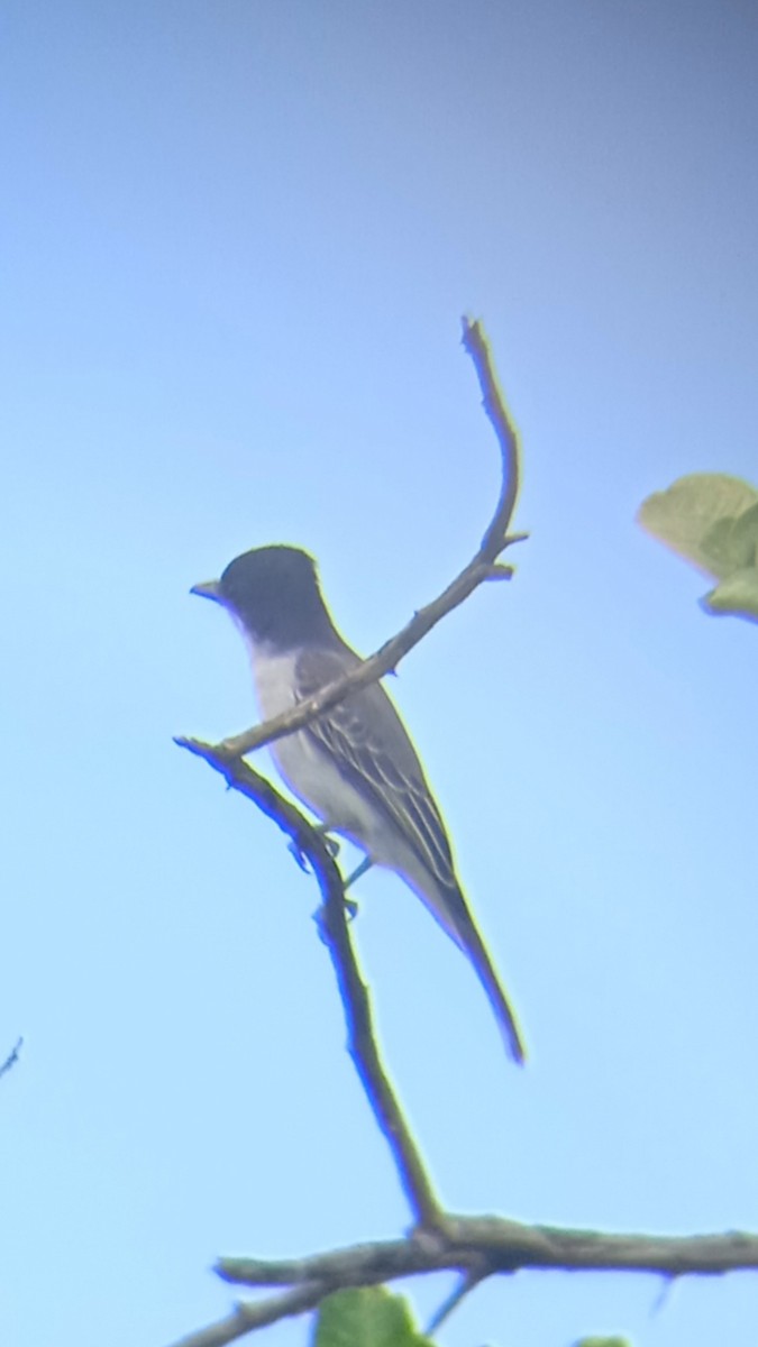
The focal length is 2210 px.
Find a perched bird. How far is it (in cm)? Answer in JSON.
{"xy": [349, 743], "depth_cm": 81.0}
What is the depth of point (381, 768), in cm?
80.3
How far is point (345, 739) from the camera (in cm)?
81.0
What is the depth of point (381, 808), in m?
0.80
